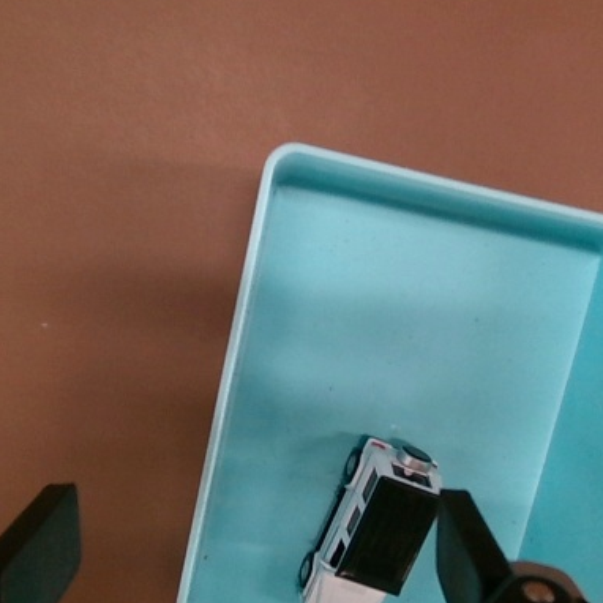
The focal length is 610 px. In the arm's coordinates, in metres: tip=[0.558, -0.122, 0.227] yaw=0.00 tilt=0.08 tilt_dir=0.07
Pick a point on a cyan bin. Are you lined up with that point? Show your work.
Cyan bin: at (426, 311)
Going straight down, the gripper lands at: (254, 337)
Offset right in the image ≈ 0.111 m
Offset up in the image ≈ 0.013 m
Image right, in the arm's axes = (cos(yaw), sin(yaw)) = (cos(0.00), sin(0.00)) = (1.000, 0.000)
Image up, in the arm's axes = (-sin(yaw), cos(yaw)) = (0.000, 1.000)
Move = offset right · image right + offset up · image up = 0.111 · (1.000, 0.000) + 0.013 · (0.000, 1.000) = (0.111, 0.013) m
New position = tip + move = (0.558, -0.122) + (0.111, 0.013) = (0.669, -0.109) m
Distance to move = √(0.111² + 0.013²) = 0.112 m
Lined up (within 0.02 m)? 0.112 ≥ 0.02, so no
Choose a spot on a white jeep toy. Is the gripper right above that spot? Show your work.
White jeep toy: at (374, 534)
Going straight down, the gripper lands at: (254, 337)
Offset right in the image ≈ 0.067 m
Offset up in the image ≈ -0.110 m
Image right, in the arm's axes = (cos(yaw), sin(yaw)) = (cos(0.00), sin(0.00)) = (1.000, 0.000)
Image up, in the arm's axes = (-sin(yaw), cos(yaw)) = (0.000, 1.000)
Move = offset right · image right + offset up · image up = 0.067 · (1.000, 0.000) + (-0.110) · (0.000, 1.000) = (0.067, -0.110) m
New position = tip + move = (0.558, -0.122) + (0.067, -0.110) = (0.625, -0.232) m
Distance to move = √(0.067² + (-0.110)²) = 0.129 m
Lined up (within 0.02 m)? 0.129 ≥ 0.02, so no
